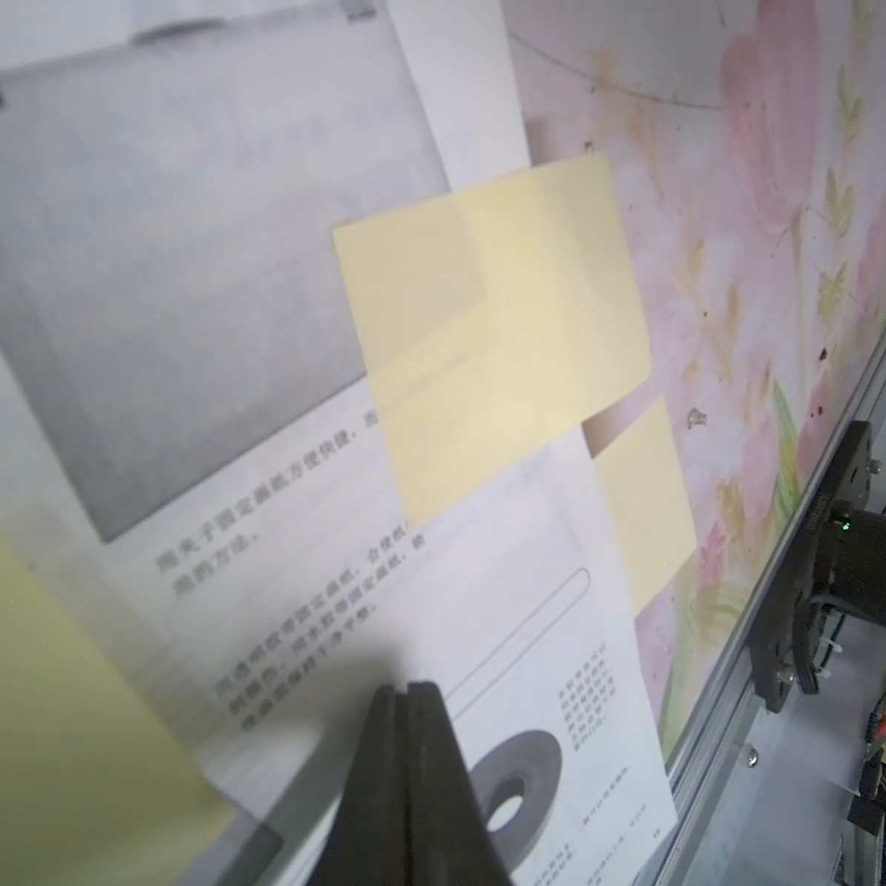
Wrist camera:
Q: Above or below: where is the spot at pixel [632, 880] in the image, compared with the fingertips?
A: below
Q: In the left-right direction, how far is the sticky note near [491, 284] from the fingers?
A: 1.7 centimeters right
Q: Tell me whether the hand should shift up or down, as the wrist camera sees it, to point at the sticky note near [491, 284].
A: up
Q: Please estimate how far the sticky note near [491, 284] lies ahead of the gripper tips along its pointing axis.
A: 4.1 centimeters
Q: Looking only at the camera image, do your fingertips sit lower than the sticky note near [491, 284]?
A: yes
